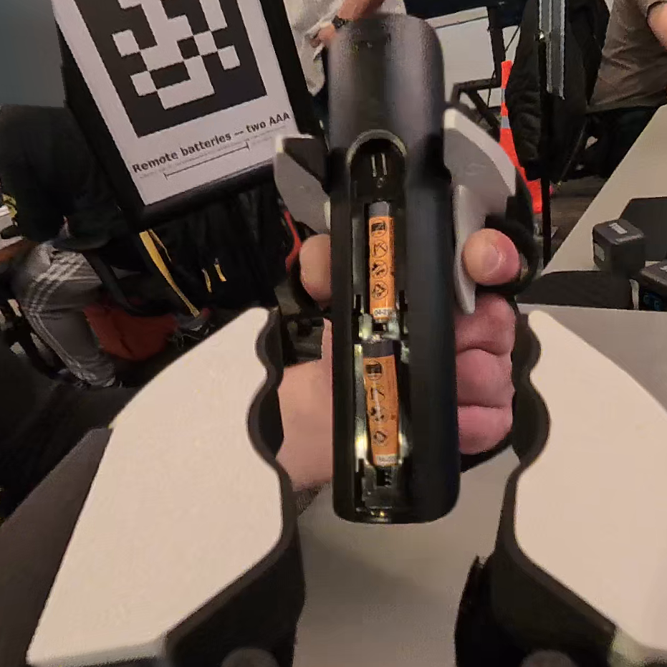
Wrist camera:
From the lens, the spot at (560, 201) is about 290 cm away.
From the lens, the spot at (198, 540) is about 7 cm away.
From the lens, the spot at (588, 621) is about 6 cm away.
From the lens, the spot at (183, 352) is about 242 cm away.
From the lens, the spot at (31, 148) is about 154 cm away.
